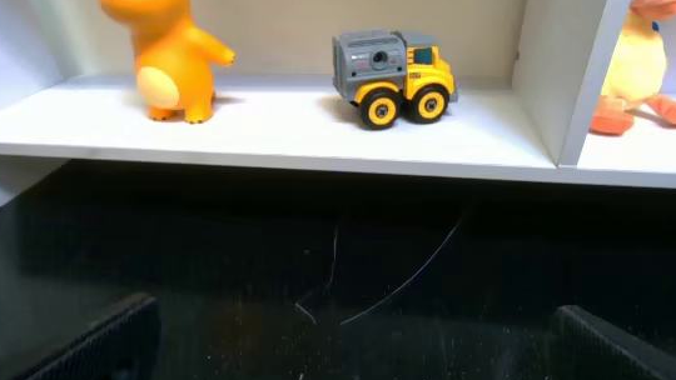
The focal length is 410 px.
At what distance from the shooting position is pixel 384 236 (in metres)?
0.362

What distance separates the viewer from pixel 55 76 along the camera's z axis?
48.7 cm

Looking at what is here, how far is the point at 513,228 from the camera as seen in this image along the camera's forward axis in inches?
14.40

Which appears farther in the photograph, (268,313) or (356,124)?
(356,124)

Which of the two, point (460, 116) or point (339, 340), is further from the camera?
point (460, 116)

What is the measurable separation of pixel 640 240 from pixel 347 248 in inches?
9.82

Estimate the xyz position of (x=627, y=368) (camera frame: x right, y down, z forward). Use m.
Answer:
(0.053, 0.032, 0.073)

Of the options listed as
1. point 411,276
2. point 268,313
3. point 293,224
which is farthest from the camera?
point 293,224

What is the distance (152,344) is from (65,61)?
53.8 cm

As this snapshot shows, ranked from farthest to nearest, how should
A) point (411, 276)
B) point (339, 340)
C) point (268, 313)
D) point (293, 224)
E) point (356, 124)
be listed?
point (293, 224) > point (356, 124) > point (411, 276) > point (268, 313) > point (339, 340)

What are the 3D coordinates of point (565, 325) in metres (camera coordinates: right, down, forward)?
(0.052, 0.031, 0.092)

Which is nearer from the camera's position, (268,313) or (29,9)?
(268,313)

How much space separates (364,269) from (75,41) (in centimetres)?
46.0

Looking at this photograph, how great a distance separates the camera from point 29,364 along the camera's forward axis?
2.58 inches

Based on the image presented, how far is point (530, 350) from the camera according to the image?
258 millimetres

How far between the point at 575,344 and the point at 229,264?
11.42 inches

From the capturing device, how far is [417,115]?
1.115 feet

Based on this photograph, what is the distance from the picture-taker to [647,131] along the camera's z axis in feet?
1.043

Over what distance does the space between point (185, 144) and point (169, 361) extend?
16.5cm

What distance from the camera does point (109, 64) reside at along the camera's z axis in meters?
0.513

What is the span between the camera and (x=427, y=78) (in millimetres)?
326

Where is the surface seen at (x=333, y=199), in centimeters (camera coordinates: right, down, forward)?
(-0.4, 1.0, 41.7)

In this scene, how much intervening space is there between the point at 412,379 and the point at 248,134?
0.735ft
